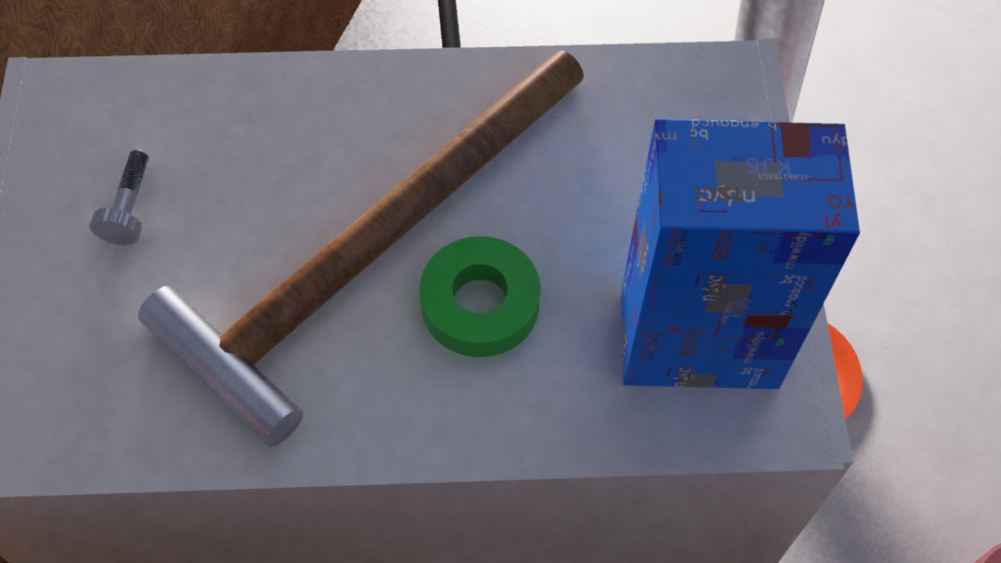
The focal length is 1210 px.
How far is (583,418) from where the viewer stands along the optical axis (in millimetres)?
681

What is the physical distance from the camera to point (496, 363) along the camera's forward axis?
69.7 cm

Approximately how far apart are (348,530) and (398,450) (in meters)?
0.090

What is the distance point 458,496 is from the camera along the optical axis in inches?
26.92

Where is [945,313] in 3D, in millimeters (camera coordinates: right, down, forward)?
(504, 37, 1374)

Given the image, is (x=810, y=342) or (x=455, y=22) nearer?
(x=810, y=342)

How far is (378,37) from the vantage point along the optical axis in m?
1.560

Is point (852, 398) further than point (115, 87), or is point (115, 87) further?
point (852, 398)

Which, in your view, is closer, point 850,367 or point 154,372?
point 154,372

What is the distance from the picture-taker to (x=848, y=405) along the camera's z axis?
1304 millimetres

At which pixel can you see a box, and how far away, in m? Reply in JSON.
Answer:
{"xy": [733, 250], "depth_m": 0.555}

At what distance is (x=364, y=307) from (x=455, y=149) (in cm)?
11.2

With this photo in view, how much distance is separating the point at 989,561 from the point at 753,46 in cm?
66.4

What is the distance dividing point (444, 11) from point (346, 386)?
0.808m

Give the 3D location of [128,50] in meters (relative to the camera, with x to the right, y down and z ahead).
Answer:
(-0.391, -0.243, 1.277)

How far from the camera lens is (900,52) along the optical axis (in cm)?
155.4

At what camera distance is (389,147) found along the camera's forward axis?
769 mm

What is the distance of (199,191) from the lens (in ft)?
2.467
